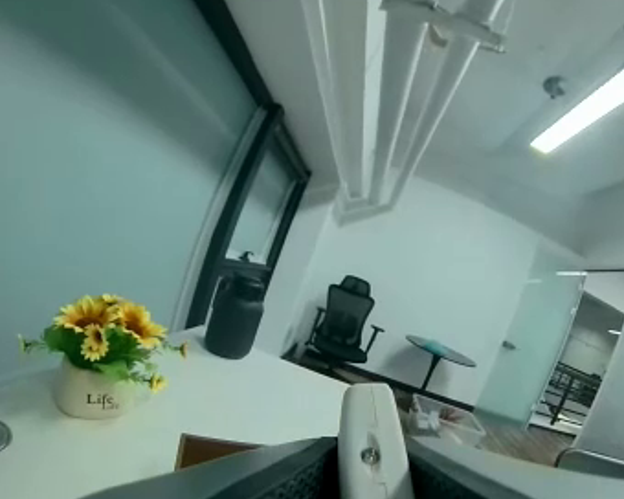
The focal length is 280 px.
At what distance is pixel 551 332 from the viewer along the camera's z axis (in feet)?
8.526

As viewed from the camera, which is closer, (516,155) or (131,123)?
(131,123)

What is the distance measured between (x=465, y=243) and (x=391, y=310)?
120.9cm

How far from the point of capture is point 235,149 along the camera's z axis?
142.7 centimetres

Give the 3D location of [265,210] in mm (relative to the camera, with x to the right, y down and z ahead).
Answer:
(-330, -280, 2007)

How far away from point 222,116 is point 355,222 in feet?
7.319

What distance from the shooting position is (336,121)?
5.124 feet

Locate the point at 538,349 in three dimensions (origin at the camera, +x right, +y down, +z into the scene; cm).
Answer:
(280.5, 117.5, 260.0)

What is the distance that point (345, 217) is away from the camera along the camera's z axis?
328.4cm

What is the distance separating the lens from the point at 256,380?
0.653 meters

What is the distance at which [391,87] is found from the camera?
125.6 centimetres

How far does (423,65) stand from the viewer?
92.86 inches

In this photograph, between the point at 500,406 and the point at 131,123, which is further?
the point at 500,406

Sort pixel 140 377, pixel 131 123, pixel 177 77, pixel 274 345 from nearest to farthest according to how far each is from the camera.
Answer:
pixel 140 377 < pixel 131 123 < pixel 177 77 < pixel 274 345

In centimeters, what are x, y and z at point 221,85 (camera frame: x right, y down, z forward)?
(-39.6, -69.7, 113.5)

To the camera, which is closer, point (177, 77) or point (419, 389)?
point (177, 77)

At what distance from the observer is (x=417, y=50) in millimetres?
991

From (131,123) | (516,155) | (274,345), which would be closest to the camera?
(131,123)

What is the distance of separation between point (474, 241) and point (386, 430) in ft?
11.352

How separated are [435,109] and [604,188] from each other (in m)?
3.141

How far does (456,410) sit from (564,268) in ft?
8.079

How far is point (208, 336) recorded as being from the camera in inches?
28.73

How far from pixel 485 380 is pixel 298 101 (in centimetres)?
341.2
